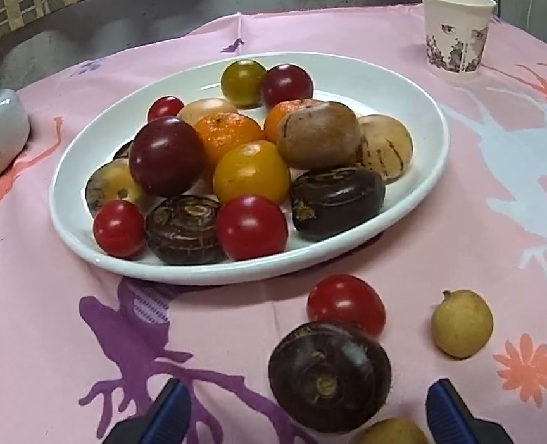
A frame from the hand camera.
For this image, determine the depth of pixel 182,1.

0.839 meters

Give an estimate of the distance between pixel 444,173 and pixel 182,1.

0.871 meters

what depth is pixel 444,173 at

0.228 meters

At what distance from the camera does pixel 221,119 appear?

0.215 meters

How distant is pixel 359,204 from pixel 321,215?

0.018 meters

What's the depth of pixel 321,215 in this frame?

0.175 meters

